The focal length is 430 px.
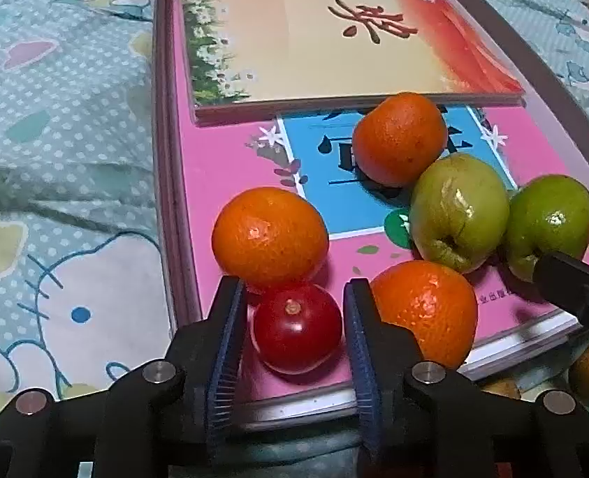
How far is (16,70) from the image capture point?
0.583ft

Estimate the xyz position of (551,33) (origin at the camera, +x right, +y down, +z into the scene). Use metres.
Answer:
(0.246, -0.187, 0.322)

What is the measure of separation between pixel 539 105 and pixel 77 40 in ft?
0.914

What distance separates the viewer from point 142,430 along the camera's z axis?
6.6cm

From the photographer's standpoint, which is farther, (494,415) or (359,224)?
(359,224)

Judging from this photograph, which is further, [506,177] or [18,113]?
[506,177]

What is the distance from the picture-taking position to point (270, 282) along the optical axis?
5.29 inches

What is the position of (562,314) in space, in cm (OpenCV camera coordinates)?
(11.6, 3.7, 16.1)

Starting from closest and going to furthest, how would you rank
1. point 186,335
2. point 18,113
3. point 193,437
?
point 193,437 → point 186,335 → point 18,113

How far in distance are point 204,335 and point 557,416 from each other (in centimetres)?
7.6

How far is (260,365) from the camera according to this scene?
13.8 cm

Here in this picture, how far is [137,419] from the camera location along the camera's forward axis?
68 mm

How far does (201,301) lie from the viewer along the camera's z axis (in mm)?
146

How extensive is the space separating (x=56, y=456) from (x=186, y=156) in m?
0.140

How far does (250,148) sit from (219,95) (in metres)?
0.029

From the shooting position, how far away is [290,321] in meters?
0.122

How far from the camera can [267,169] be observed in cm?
18.3

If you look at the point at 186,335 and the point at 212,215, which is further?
the point at 212,215

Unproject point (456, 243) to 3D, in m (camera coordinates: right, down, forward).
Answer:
(0.058, 0.003, 0.147)

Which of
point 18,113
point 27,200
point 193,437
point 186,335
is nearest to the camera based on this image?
point 193,437

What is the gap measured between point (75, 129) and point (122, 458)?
14.1 centimetres

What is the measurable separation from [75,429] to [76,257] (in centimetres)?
9.1

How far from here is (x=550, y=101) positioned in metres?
0.223
